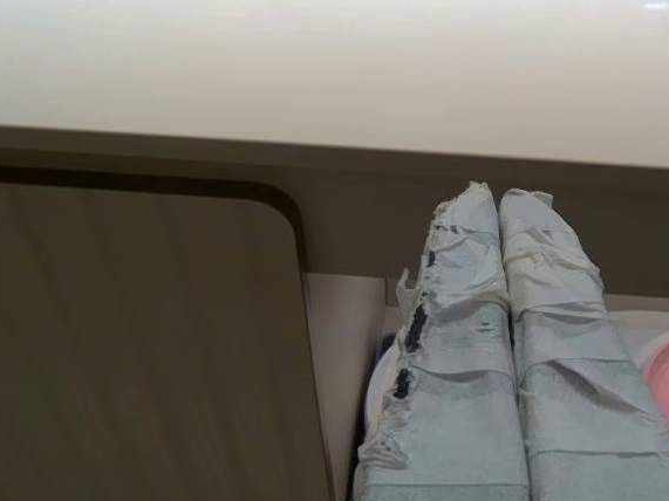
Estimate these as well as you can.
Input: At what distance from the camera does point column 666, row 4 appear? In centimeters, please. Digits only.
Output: 53.2
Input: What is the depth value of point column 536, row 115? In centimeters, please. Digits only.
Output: 42.7
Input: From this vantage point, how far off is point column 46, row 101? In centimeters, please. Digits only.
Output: 46.1
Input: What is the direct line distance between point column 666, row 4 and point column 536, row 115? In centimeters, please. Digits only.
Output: 19.3
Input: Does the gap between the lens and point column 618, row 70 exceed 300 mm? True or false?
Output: True.
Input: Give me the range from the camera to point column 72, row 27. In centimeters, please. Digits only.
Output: 53.2
